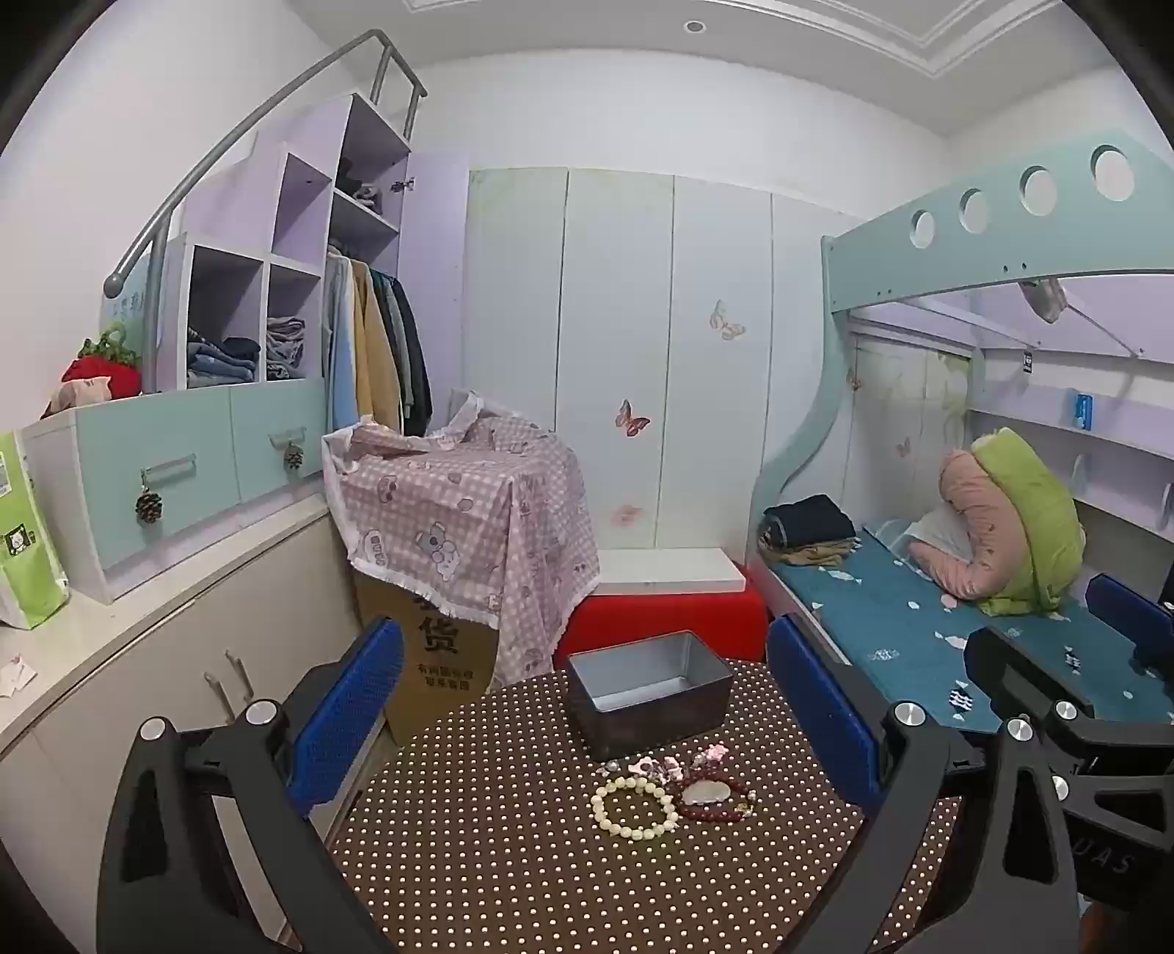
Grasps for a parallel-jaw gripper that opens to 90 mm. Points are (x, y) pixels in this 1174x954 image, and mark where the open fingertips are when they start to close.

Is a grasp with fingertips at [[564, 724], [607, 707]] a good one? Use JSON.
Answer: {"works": true}

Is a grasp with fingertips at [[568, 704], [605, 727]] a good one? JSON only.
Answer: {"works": false, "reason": "finger_hits_object"}

